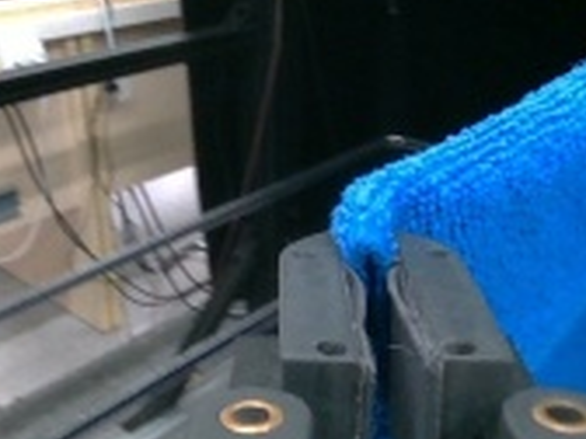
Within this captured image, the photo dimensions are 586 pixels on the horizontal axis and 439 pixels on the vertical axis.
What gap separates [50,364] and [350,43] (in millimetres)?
909

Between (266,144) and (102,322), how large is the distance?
2.054 feet

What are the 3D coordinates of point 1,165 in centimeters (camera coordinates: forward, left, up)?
(139.8, 53.8, 9.9)

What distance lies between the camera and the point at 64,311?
5.868 feet

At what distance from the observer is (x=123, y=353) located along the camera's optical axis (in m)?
1.64

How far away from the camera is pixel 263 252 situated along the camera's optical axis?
1471 mm

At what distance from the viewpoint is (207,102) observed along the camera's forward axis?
137.8 cm

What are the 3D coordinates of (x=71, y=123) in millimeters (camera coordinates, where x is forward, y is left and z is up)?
(1476, 430, 185)

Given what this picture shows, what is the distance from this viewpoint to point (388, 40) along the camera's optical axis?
136.1 centimetres

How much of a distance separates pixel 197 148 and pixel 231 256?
0.732ft

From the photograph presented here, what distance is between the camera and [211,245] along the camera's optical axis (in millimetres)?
1586

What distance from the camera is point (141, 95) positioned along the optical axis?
1.57 m

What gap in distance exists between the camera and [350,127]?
1.42 m
